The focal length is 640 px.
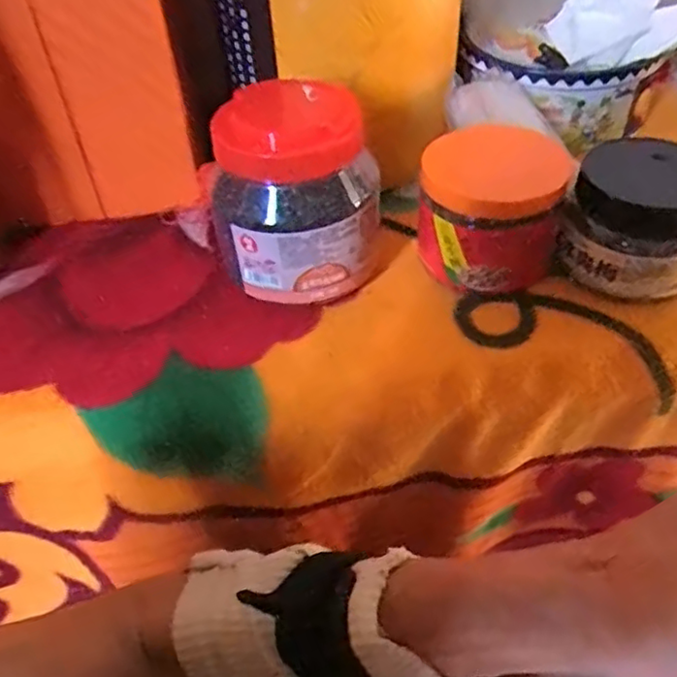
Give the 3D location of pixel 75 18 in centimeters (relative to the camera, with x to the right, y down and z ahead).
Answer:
(-17.1, -20.7, 41.6)

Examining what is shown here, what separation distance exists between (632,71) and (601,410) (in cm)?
31.1

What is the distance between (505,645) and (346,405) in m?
0.214

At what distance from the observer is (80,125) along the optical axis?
59.9 cm

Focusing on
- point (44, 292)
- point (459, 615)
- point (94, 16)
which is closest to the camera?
point (459, 615)

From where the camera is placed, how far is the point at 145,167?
68.6 cm

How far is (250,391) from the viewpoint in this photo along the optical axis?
414 mm

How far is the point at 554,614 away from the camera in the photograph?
208 millimetres

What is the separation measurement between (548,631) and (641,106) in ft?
1.759

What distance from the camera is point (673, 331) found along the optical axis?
1.450 feet

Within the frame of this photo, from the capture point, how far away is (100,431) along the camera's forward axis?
1.354 ft

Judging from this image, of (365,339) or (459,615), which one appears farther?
(365,339)

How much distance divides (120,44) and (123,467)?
0.299 m

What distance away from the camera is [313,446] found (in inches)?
17.17

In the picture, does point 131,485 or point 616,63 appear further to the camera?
point 616,63

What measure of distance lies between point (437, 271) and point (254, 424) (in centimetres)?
16.8

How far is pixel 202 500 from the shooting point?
1.484 ft

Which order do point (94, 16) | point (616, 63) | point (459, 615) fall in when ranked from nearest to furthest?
1. point (459, 615)
2. point (94, 16)
3. point (616, 63)

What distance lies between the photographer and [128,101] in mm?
562

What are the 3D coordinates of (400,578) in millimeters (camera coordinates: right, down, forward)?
(24, 93, 248)

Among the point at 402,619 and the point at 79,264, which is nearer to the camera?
the point at 402,619

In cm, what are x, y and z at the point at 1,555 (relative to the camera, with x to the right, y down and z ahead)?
(-26.0, 16.7, 49.6)

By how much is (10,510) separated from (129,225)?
23.9 cm
